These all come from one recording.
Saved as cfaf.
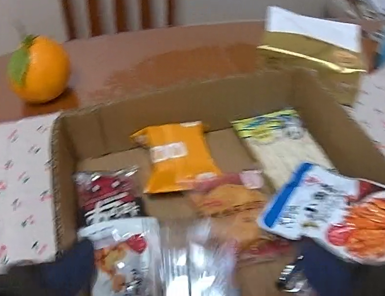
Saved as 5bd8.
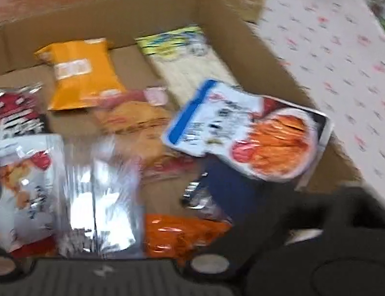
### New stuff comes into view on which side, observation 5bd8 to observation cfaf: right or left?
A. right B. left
B

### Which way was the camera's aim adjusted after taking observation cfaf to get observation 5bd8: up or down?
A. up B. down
B

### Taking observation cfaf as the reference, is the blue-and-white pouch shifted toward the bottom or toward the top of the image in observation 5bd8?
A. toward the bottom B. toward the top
B

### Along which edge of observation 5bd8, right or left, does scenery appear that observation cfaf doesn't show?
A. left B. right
B

